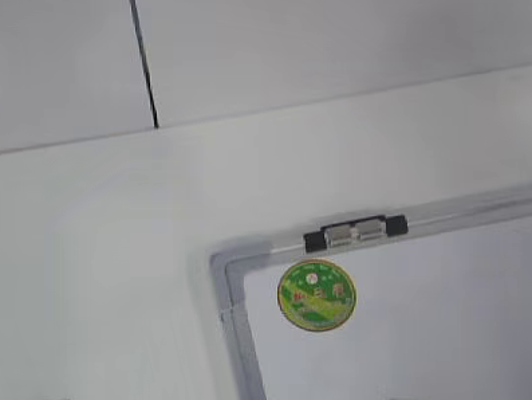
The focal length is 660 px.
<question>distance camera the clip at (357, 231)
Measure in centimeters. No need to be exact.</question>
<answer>47 cm.</answer>
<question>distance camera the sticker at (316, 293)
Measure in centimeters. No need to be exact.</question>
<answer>45 cm.</answer>
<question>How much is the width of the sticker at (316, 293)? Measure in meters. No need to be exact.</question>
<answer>0.05 m.</answer>
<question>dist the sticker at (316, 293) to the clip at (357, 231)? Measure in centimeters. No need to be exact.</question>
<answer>6 cm.</answer>
